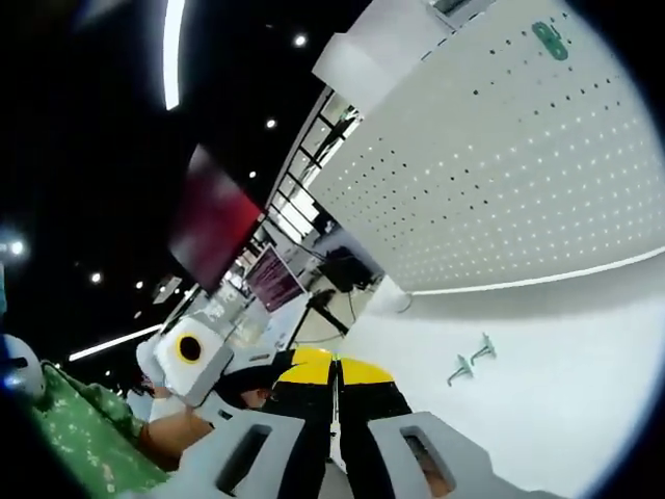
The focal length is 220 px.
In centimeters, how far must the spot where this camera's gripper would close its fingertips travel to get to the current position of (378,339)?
42.3

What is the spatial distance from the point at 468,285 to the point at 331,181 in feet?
1.132

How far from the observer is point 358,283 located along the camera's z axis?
106.49 inches

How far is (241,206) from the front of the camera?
0.618 m

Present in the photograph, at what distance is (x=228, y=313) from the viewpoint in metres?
5.052

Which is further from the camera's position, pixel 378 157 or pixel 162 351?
pixel 378 157

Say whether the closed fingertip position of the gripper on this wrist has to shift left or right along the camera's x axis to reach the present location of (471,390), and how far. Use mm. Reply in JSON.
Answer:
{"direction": "right", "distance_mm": 188}

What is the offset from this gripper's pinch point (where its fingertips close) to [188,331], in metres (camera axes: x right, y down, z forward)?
(-0.146, 0.012, 0.032)

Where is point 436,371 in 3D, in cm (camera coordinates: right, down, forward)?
(17.4, 19.7, 31.3)

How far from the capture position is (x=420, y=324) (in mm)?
440

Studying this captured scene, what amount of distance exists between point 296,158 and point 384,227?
4904 mm

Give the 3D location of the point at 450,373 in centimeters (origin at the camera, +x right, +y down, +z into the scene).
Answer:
(18.7, 19.1, 28.8)

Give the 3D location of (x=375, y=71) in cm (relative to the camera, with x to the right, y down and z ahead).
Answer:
(44.4, -208.7, 177.5)

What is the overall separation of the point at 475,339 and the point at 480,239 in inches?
6.57

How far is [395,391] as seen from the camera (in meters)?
0.072

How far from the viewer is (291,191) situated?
5481mm

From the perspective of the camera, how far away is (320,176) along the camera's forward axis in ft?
1.391

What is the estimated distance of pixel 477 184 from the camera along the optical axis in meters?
0.237

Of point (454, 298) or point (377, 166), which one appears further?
point (454, 298)

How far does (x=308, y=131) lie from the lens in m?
3.868

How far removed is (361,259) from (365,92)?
81.96 inches

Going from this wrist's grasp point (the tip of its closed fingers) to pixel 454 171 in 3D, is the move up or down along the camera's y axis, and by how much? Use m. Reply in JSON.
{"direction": "up", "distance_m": 0.171}

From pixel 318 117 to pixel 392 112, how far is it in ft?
13.348

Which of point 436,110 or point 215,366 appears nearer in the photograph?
point 215,366

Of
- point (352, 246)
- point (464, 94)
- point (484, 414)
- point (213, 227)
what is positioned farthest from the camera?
point (352, 246)

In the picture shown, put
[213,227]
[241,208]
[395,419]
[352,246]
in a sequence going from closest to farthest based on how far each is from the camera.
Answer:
[395,419]
[241,208]
[213,227]
[352,246]

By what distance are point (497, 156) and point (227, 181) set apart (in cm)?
66.6
